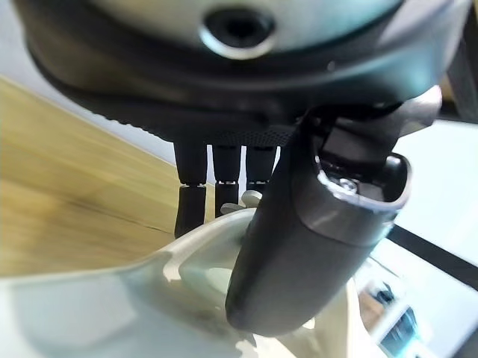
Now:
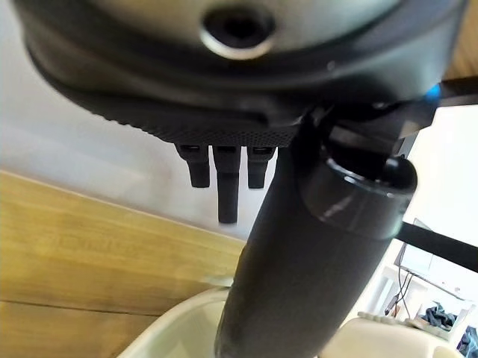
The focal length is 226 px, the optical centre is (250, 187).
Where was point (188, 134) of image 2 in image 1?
on the gripper
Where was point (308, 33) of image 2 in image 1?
on the gripper
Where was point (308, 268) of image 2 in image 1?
[257, 182]
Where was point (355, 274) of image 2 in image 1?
on the gripper
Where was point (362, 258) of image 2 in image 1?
on the gripper
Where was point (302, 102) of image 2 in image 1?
on the gripper
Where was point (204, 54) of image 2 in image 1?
on the gripper
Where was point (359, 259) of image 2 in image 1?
on the gripper
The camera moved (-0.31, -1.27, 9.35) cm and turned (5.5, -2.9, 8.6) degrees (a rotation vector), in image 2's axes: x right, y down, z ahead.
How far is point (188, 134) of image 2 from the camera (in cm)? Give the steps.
Same point in image 1: it moves with the camera, so can't triangulate
Estimated depth ≈ 7.0 cm
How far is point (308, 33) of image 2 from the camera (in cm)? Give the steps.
Same point in image 1: it moves with the camera, so can't triangulate
Estimated depth ≈ 4.0 cm
